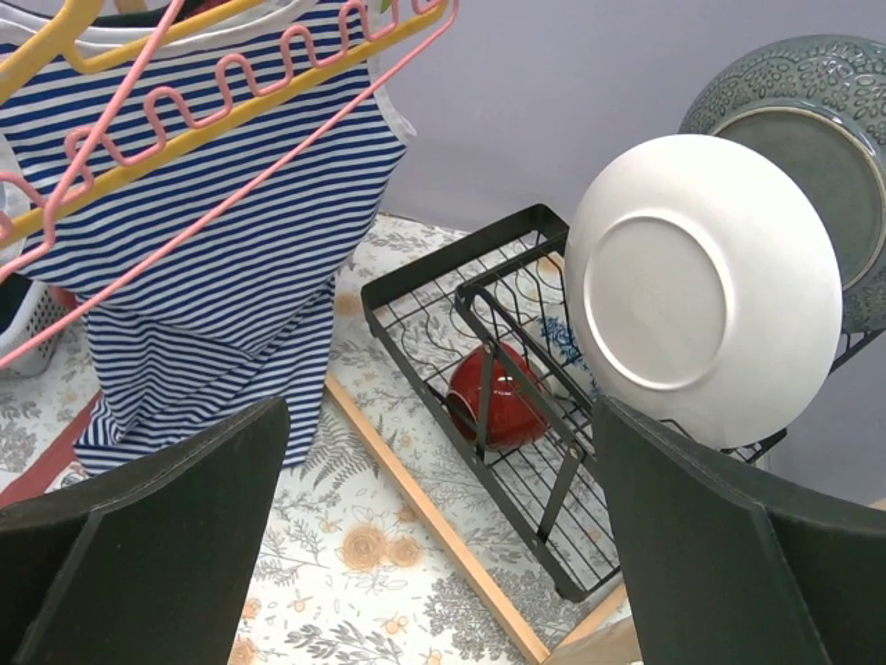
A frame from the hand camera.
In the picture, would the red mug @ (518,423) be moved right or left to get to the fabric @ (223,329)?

left

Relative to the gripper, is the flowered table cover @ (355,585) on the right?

no

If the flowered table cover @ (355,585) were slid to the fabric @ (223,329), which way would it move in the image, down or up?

up

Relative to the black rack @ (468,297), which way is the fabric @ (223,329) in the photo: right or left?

left

